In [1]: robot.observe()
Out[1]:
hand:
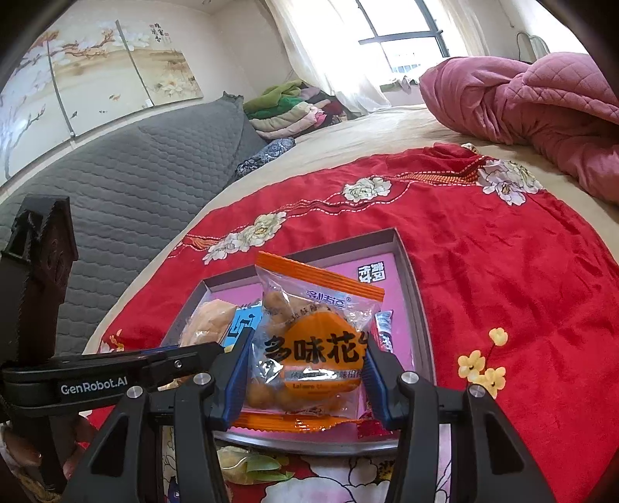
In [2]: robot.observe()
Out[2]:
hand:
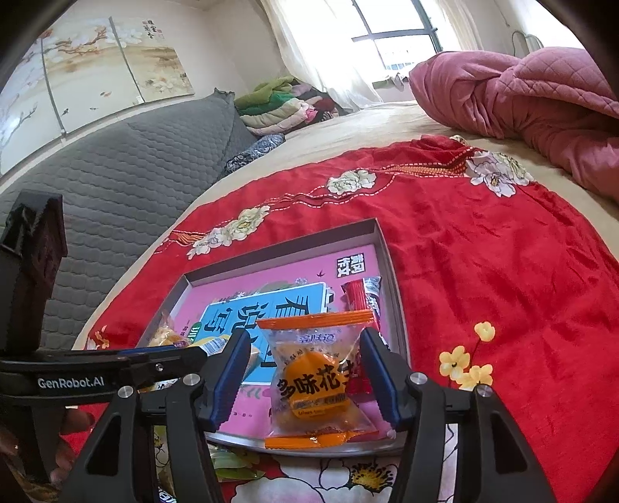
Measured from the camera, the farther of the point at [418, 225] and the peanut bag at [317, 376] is the point at [418, 225].
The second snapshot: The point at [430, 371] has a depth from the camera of 13.4 cm.
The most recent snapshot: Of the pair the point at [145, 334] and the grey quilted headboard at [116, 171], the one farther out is the grey quilted headboard at [116, 171].
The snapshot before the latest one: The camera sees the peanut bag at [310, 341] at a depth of 9.7 cm.
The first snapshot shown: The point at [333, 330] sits 9.8 cm from the camera.
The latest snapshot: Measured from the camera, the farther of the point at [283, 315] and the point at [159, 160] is the point at [159, 160].
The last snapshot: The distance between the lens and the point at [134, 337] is 30.6 cm.
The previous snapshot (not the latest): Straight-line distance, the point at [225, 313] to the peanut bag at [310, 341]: 9.0 cm.
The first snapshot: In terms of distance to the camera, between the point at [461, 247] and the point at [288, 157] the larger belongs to the point at [288, 157].
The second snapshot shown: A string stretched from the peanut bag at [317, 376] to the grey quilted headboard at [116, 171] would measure 100.9 cm.
